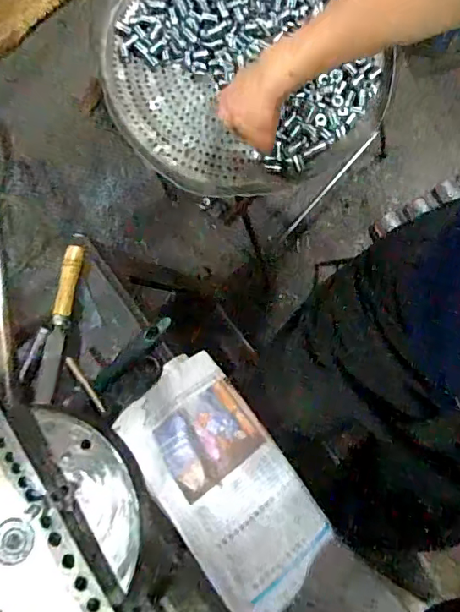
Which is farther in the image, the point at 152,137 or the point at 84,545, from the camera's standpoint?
the point at 152,137

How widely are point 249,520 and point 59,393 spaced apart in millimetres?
235

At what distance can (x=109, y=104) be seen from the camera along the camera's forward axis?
2.089 feet

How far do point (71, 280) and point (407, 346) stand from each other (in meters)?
0.373

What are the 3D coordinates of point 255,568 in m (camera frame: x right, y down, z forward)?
(0.035, 0.243, 0.519)

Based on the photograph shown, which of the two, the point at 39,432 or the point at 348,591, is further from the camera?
the point at 348,591

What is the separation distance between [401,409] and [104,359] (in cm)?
32.9

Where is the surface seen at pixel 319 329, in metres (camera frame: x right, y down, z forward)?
(0.107, 0.021, 0.556)

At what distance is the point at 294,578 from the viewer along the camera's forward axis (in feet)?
1.713

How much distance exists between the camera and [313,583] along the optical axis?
1.778 feet

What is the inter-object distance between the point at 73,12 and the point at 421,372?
4.662 feet

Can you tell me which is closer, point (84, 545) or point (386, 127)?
point (84, 545)

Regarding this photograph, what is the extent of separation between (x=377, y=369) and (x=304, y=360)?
0.271ft

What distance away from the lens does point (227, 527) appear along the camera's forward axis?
52.4 cm

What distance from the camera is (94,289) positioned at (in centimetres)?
59.4

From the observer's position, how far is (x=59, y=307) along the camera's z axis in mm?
579

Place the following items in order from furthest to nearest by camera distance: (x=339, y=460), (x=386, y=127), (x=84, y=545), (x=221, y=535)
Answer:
1. (x=386, y=127)
2. (x=339, y=460)
3. (x=221, y=535)
4. (x=84, y=545)

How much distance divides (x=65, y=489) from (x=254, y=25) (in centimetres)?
55.2

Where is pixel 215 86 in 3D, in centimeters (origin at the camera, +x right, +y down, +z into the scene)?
(-1.5, -29.8, 63.2)

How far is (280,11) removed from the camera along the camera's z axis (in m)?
0.587

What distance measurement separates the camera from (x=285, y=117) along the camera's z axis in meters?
0.576

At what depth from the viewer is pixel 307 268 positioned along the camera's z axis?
1.192m

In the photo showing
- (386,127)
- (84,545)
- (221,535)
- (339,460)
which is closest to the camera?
(84,545)
